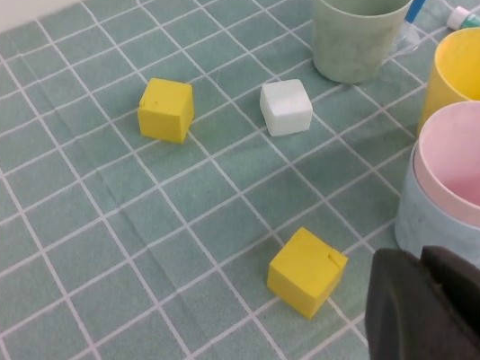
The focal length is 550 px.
Prompt: Looking at the picture, what's the actual width of the yellow cube located at (307, 270) (millimetres)?
Response: about 42 mm

Prompt: Can you tell how far the yellow cube located at (307, 270) is from the camera (millimetres)?
Response: about 338 mm

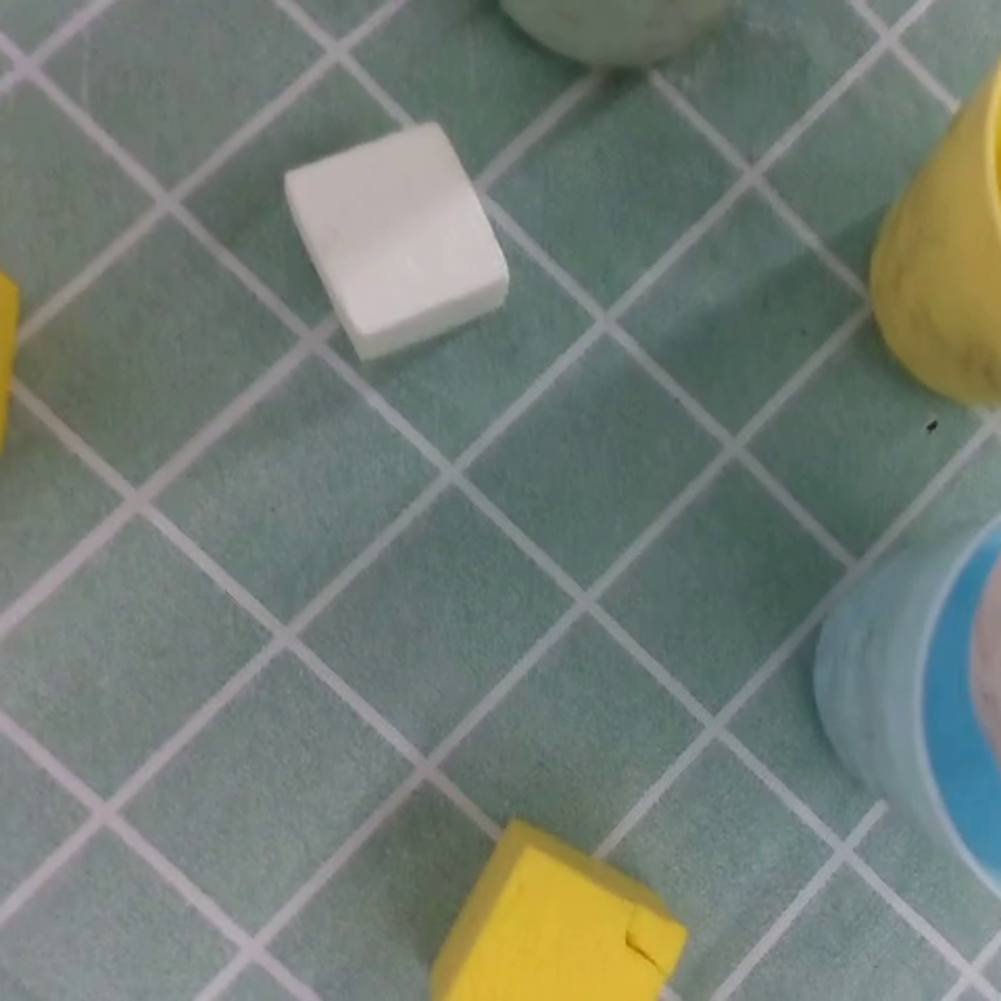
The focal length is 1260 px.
Prompt: Looking at the picture, what's the actual width of the white cube located at (397, 236) (millimetres)?
Response: about 35 mm

Prompt: Can you tell how far the white cube located at (397, 236) is from the camera (millimetres)?
Response: about 254 mm

